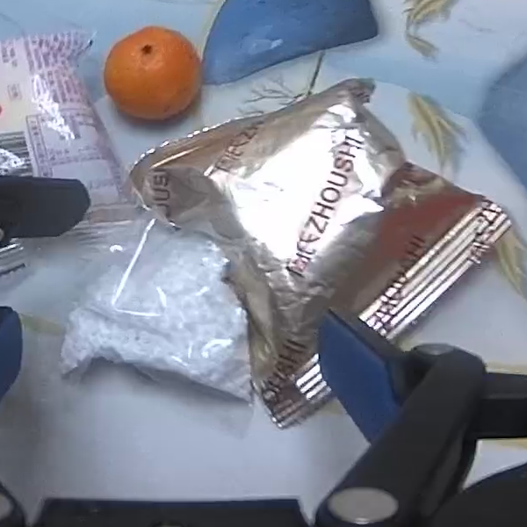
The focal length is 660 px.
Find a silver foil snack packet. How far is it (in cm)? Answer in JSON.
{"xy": [321, 214], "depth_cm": 19.4}
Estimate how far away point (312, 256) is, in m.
0.19
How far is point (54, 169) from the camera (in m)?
0.21
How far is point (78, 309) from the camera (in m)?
0.20
